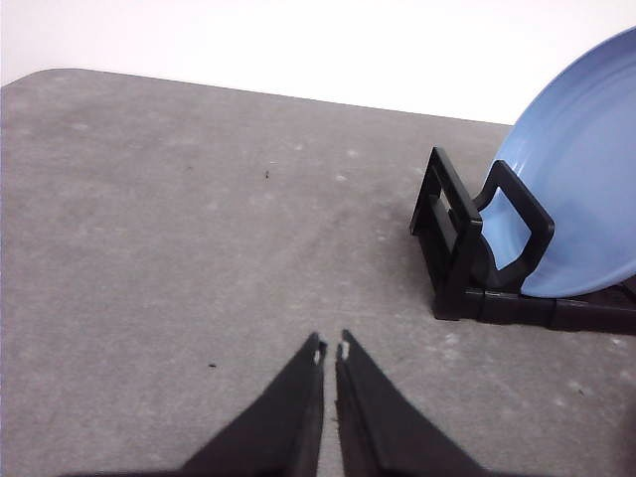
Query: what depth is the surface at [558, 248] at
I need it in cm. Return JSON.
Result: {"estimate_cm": 32.7}
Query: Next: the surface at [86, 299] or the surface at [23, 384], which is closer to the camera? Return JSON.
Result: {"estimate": "surface at [23, 384]"}
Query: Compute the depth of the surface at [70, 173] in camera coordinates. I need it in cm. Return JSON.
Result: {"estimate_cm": 41.6}
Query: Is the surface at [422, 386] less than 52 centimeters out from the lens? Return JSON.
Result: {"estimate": true}
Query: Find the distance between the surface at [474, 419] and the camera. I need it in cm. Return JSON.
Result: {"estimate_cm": 24.8}
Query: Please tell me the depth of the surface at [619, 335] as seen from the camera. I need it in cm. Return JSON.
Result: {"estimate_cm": 32.5}
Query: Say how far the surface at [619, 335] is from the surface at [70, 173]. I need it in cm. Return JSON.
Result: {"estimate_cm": 47.3}
